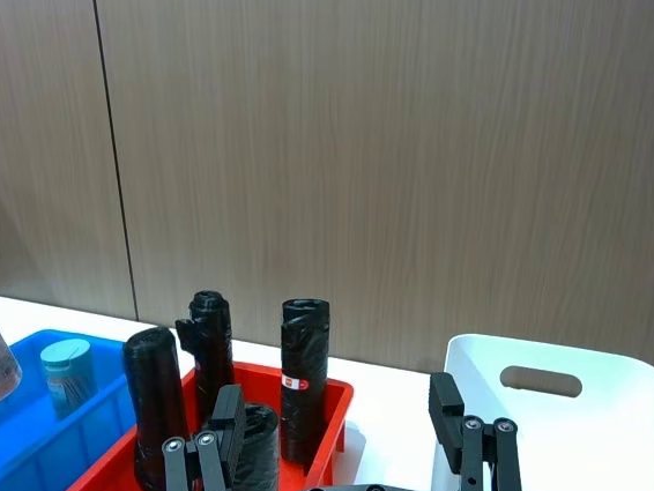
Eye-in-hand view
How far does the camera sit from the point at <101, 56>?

Looks like 62.3 cm.

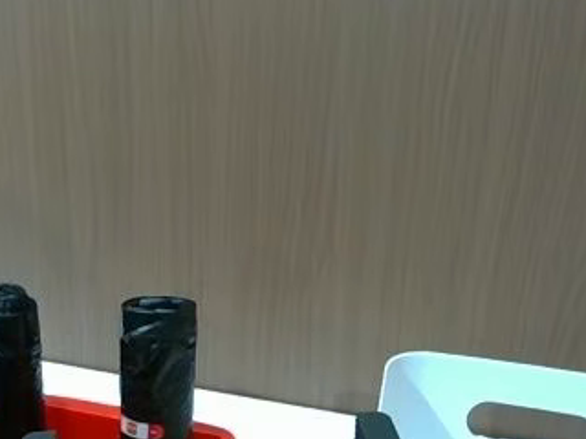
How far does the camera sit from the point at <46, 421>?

Looks like 47.8 cm.

